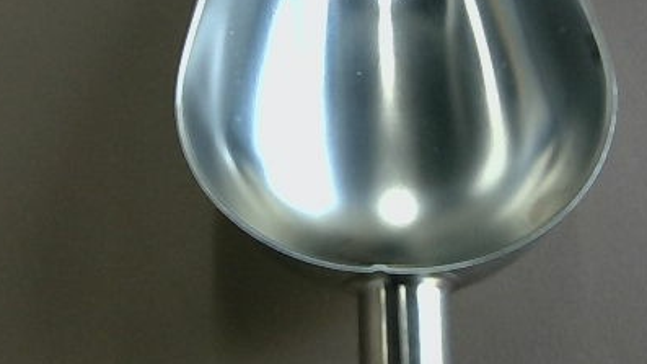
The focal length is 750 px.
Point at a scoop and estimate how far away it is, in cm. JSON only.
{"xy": [398, 90], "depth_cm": 16.3}
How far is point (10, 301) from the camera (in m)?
0.202
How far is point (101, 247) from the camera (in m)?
0.205
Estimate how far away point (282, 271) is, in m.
0.200
